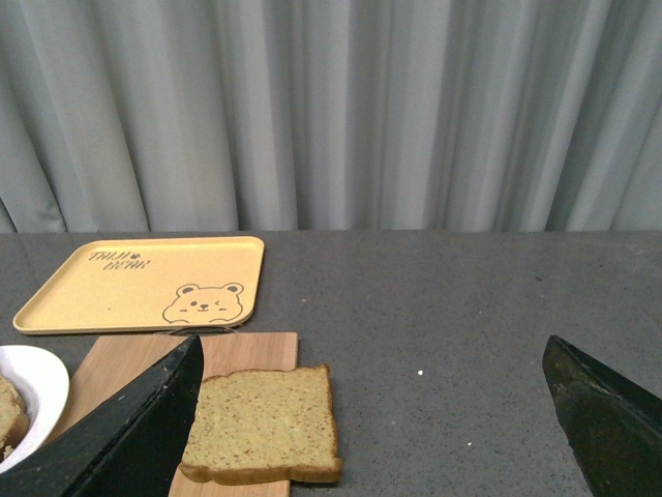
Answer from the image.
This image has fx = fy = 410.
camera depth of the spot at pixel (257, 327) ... 530 millimeters.
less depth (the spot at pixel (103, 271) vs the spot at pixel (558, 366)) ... The spot at pixel (558, 366).
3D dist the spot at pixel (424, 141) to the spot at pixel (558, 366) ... 636 millimeters.
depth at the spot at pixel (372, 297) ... 585 millimeters.
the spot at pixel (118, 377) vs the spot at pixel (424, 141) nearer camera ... The spot at pixel (118, 377).
